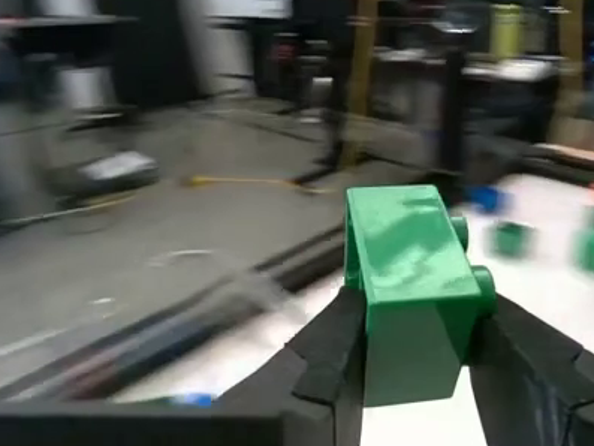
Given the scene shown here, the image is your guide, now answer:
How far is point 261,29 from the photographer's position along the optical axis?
398.8 centimetres

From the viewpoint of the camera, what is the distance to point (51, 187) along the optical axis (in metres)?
2.763

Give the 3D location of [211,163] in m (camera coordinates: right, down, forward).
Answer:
(-0.559, -0.396, 3.360)

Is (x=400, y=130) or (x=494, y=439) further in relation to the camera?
(x=400, y=130)

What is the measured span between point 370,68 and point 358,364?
2.348 metres

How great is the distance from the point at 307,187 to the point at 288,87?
1.543 m

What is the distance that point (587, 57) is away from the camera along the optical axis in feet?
7.021

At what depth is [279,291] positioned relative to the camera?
1.441 feet

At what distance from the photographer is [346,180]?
292.1cm

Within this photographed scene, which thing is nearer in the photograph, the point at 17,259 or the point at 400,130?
the point at 17,259

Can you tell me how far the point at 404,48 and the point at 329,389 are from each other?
236.8 cm

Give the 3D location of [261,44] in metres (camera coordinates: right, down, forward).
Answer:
(-0.284, -1.479, 4.090)

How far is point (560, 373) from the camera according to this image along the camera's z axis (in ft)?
0.204

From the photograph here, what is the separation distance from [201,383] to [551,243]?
1.235 ft

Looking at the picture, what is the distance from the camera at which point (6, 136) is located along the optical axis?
9.245 feet

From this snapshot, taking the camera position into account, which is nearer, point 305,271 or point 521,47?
point 305,271

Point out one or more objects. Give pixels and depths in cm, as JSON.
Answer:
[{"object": "green block", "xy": [407, 298], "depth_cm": 8.5}]

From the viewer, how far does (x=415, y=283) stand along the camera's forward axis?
8.8 centimetres
